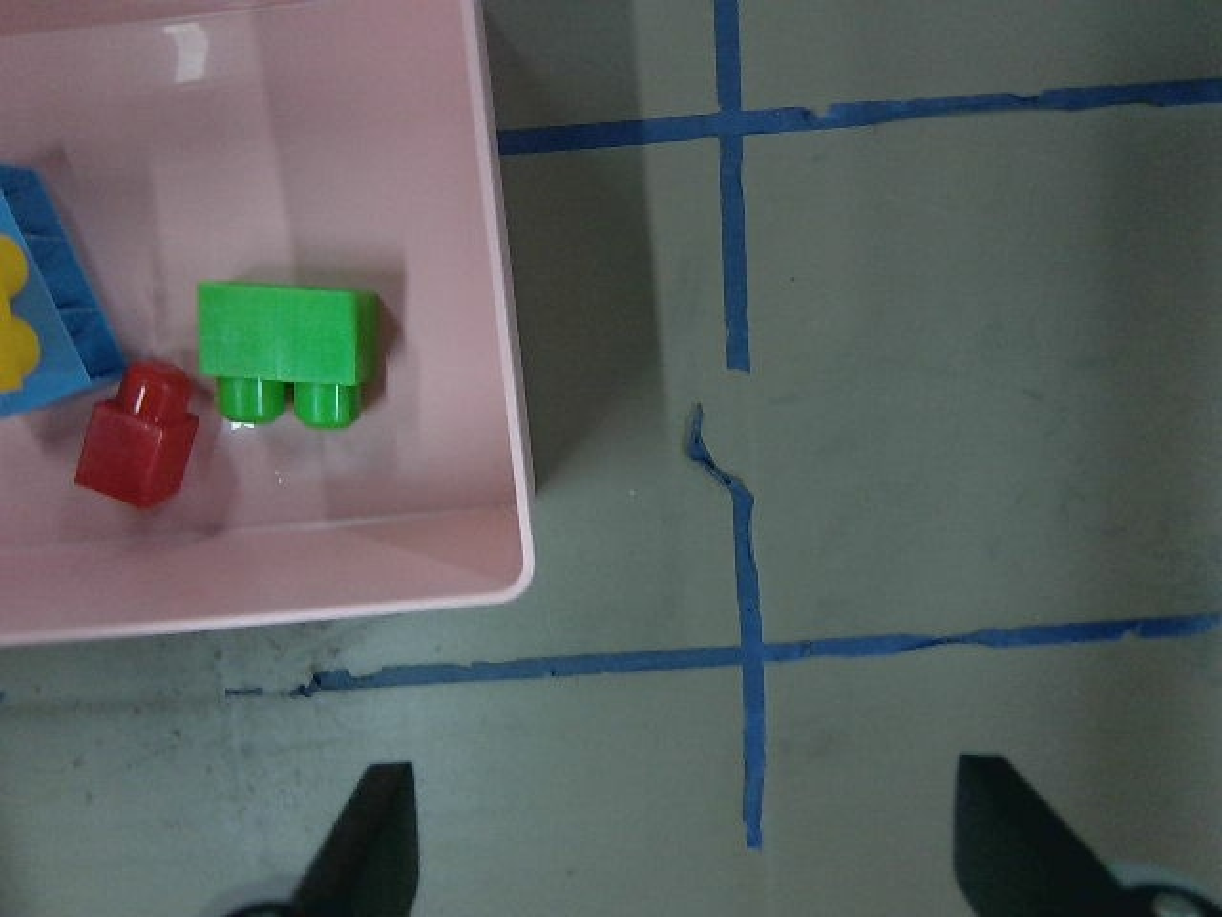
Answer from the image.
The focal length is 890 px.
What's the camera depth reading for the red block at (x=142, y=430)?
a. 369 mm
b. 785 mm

a. 369 mm

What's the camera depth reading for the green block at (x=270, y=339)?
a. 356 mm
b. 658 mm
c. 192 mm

a. 356 mm

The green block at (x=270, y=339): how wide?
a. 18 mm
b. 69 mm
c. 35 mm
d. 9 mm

b. 69 mm

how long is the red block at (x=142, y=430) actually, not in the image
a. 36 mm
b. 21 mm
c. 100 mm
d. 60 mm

d. 60 mm

